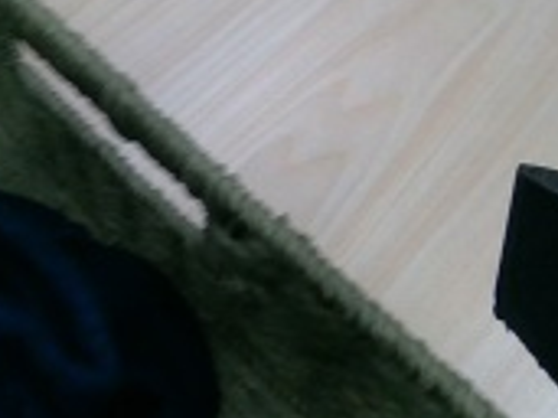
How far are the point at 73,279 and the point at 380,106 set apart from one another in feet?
0.61

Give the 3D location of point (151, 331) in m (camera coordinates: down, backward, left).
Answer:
(0.037, -0.214, 0.039)

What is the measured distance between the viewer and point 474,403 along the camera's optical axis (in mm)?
148

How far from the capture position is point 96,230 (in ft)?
0.89

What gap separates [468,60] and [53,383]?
24.6 cm

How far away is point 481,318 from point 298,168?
91 mm

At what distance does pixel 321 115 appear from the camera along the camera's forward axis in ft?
1.02

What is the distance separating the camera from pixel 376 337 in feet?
0.50

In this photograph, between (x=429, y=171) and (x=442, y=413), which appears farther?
(x=429, y=171)

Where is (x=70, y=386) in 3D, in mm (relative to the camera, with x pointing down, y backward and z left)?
(41, -162, 49)

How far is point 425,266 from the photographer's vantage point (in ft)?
0.96

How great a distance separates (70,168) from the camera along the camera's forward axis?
24.6cm

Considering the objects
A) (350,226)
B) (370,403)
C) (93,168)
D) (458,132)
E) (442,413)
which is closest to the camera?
(442,413)

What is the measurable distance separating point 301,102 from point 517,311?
22.0 centimetres

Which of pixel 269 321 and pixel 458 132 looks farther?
pixel 458 132

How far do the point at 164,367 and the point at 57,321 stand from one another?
1.99 inches

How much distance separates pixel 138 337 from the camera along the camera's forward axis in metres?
0.20

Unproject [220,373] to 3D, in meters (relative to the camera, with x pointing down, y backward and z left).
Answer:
(0.057, -0.251, 0.021)

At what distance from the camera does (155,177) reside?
285 millimetres

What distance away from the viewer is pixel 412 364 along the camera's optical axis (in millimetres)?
149

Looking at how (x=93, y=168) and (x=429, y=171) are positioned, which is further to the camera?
(x=429, y=171)

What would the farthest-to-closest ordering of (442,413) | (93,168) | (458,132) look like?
(458,132), (93,168), (442,413)

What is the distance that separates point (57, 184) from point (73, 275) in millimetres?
110
